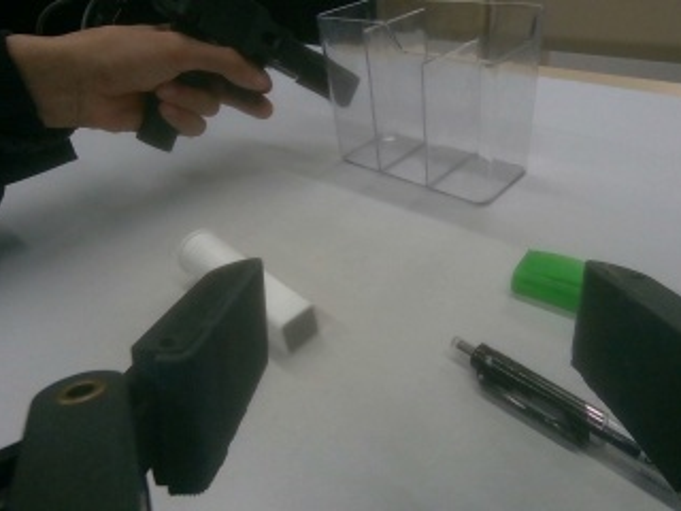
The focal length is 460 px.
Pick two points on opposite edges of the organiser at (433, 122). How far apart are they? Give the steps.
Actual size: about 13.2 cm
Edges: (333, 102), (533, 102)
Size in pixels = 533 - 333 = 200 px
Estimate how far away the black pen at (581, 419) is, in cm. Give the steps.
Actual size: about 1.5 cm
Edges: (569, 442), (590, 405)
Size in pixels = sqrt((590 - 569)^2 + (442 - 405)^2) = 43 px
Distance from the camera = focal length * actual size / size in pixels = 460 * 1.5 / 43 = 16.0 cm
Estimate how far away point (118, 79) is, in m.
0.282
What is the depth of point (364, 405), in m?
0.183
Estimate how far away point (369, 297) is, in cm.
23.1
